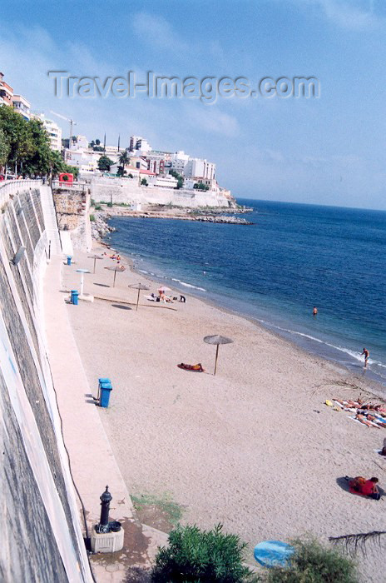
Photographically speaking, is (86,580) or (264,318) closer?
(86,580)

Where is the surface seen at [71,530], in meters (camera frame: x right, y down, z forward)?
(-1.87, 3.65, 7.25)

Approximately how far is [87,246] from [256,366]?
2710cm

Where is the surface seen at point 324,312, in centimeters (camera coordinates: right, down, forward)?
(967, 156, 3472)

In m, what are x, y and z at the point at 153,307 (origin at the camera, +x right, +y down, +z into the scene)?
(-2.38, 0.98, 28.56)

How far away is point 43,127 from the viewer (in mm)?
51875

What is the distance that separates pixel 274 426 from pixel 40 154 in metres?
36.8

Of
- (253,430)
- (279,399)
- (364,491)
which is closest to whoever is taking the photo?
(364,491)

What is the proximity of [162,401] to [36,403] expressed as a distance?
7302mm

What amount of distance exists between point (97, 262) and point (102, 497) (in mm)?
32657

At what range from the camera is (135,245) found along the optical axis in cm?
5928

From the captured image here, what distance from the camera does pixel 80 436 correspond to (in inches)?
445

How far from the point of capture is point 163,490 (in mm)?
10625

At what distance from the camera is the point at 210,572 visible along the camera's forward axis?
716cm

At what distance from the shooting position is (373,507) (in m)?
11.4

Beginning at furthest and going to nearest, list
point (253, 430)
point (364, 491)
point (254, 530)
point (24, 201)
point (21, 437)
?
point (24, 201) > point (253, 430) > point (364, 491) > point (254, 530) > point (21, 437)

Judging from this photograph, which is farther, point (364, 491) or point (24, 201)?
point (24, 201)

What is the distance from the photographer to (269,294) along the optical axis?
39.5 metres

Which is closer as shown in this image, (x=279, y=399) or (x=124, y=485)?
(x=124, y=485)

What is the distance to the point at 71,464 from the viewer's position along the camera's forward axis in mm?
10125

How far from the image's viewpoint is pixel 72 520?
7734 mm

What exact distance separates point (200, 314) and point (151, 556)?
69.3ft

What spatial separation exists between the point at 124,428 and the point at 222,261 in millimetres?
42956
